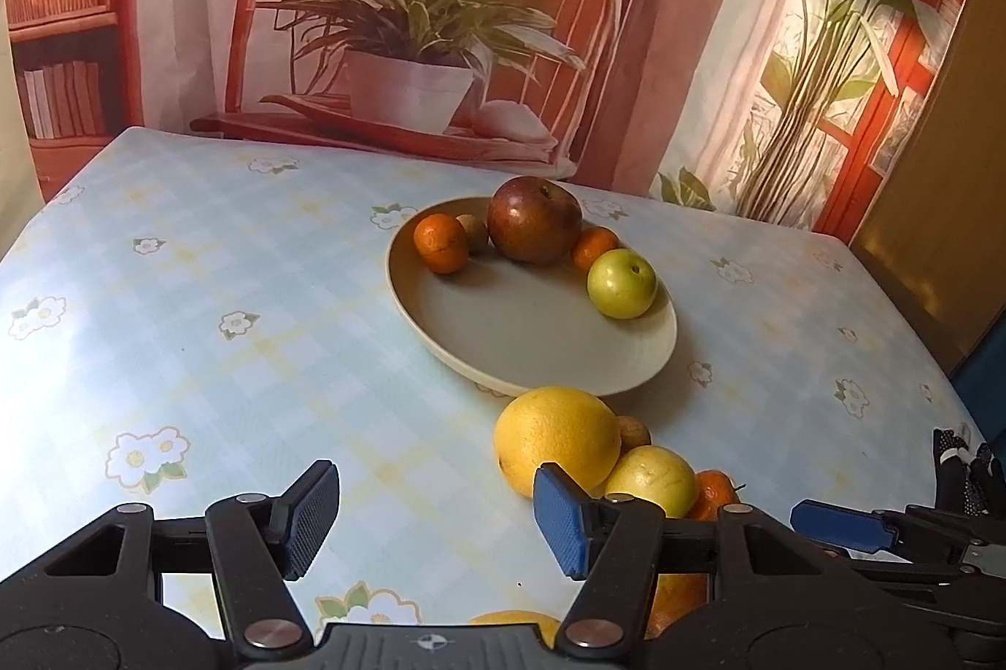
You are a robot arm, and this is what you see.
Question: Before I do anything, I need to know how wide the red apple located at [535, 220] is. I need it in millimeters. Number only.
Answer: 67

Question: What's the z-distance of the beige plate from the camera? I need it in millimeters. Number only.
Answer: 343

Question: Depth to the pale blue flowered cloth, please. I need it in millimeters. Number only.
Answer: 310

